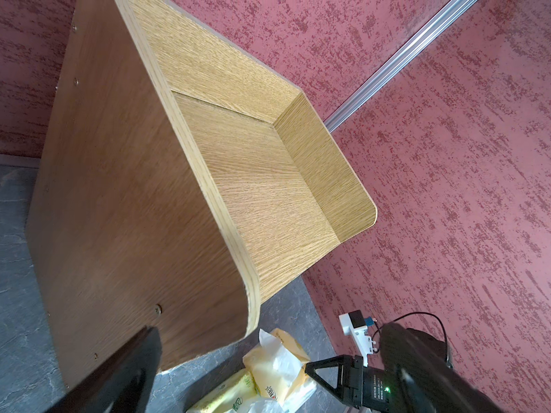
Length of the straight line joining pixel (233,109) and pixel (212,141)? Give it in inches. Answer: About 3.8 inches, straight-line.
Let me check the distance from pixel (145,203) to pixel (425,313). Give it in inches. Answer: They're about 30.5 inches apart.
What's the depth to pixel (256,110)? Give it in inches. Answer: The camera is 15.1 inches from pixel (256,110).
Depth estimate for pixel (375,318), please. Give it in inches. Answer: Close to 29.3 inches.
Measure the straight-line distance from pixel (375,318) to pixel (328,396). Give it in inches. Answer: Approximately 10.0 inches.
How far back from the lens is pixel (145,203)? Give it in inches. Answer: About 5.9 inches.
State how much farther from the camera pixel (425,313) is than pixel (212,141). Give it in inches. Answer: The gap is 14.9 inches.
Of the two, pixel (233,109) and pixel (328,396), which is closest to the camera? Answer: Pretty sure it's pixel (233,109).
